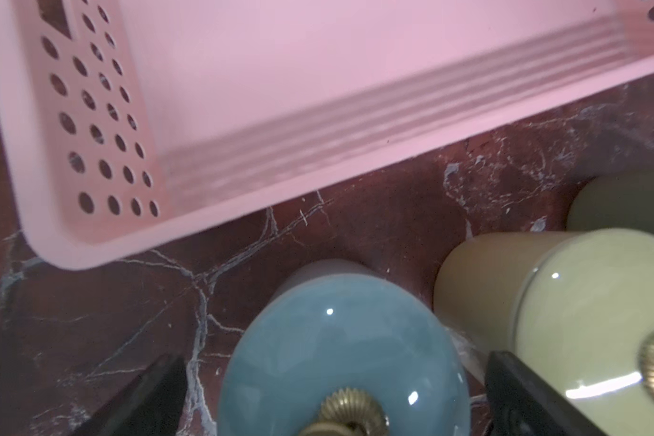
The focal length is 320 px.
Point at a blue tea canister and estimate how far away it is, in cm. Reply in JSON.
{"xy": [344, 361], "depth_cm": 8.0}
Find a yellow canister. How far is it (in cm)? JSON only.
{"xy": [595, 311], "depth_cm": 10.5}
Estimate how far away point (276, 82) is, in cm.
19.7
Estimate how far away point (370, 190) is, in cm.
19.6
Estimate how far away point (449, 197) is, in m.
0.199
